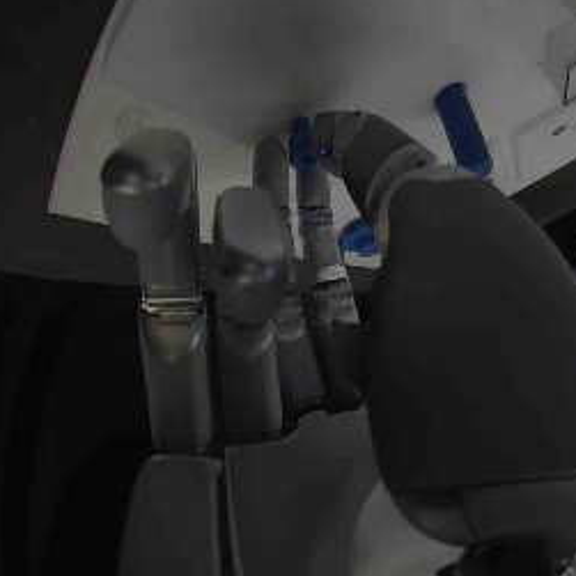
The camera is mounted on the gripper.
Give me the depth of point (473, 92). 0.119m, roughly.
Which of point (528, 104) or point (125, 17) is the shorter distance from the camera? point (125, 17)
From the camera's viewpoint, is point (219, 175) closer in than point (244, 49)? no
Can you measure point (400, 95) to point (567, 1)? That's roughly 0.096m.
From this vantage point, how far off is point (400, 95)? Depth: 0.116m.
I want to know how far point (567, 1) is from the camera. The depth is 0.074m.
